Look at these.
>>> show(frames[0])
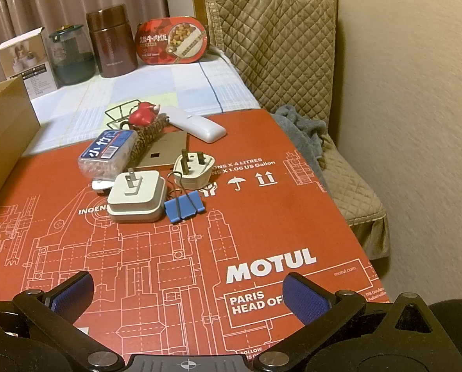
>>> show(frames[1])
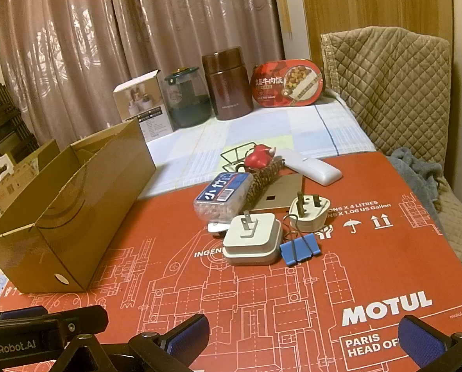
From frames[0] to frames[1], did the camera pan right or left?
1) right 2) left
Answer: 2
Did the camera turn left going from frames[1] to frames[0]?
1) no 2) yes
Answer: 1
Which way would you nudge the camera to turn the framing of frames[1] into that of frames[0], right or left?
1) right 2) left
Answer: 1
